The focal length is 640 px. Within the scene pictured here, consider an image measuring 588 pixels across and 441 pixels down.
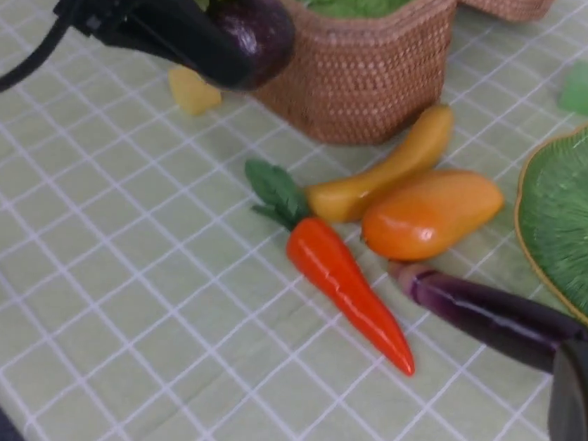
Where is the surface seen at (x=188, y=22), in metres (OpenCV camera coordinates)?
(-0.053, -0.101, 0.334)

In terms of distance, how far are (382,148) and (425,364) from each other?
0.230m

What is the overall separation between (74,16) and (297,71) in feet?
0.859

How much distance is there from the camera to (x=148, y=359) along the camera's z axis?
484mm

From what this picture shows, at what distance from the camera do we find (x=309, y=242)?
1.645ft

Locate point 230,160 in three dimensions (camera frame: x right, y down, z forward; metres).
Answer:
(-0.060, -0.057, 0.614)

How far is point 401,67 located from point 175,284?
265 millimetres

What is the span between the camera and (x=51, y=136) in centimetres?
65.4

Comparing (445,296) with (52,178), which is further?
(52,178)

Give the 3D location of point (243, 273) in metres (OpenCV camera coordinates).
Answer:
(-0.042, 0.043, 0.528)

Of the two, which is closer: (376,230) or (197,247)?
(376,230)

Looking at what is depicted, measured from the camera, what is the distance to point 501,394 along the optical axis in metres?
0.443

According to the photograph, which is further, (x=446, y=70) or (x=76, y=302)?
(x=446, y=70)

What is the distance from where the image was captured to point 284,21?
380mm

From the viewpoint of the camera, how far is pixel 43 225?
0.579 m

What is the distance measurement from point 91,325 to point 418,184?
0.279 metres

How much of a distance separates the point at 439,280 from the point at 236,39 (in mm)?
232

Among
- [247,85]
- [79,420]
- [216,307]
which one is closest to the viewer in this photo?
[247,85]

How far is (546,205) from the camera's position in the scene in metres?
0.531

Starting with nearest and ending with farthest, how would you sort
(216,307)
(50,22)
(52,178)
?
(216,307) → (52,178) → (50,22)

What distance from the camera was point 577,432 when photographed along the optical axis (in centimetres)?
8.1

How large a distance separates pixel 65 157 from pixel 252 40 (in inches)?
13.13

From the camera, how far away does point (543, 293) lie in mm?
494
